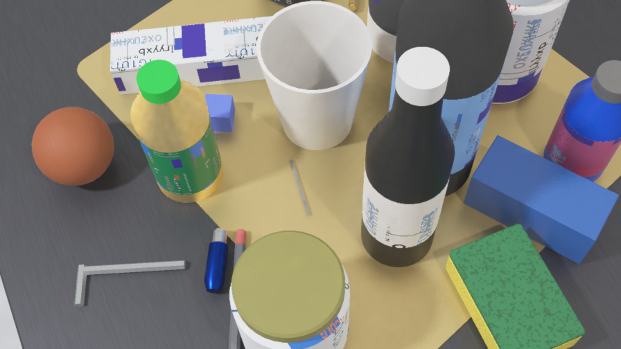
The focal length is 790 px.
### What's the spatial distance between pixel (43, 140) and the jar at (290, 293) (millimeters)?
Roughly 256 millimetres.

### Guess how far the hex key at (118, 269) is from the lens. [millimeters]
The camera is 645 millimetres from the hex key at (118, 269).

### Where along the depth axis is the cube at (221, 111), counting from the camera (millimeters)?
Roughly 693 millimetres.

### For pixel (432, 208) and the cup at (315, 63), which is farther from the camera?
The cup at (315, 63) is further away.

